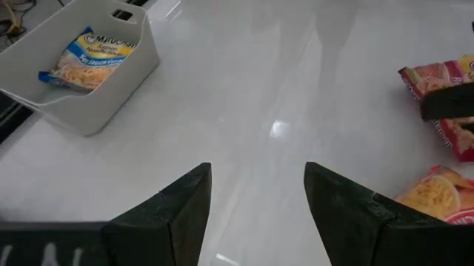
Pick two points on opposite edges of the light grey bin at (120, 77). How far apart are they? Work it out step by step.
Actual size ≈ 15.5 cm
Opposite edges: (42, 23), (127, 98)
Size in pixels = √((127 - 42)² + (98 - 23)²) = 113 px
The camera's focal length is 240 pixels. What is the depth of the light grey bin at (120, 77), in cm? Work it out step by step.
Distance = focal length × actual size / size in pixels = 240 × 15.5 / 113 = 32.9 cm
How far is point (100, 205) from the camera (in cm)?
28.0
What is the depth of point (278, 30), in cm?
42.0
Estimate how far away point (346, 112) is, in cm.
32.4
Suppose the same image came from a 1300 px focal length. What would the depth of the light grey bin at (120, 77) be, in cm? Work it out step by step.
Distance = focal length × actual size / size in pixels = 1300 × 15.5 / 113 = 178.3 cm
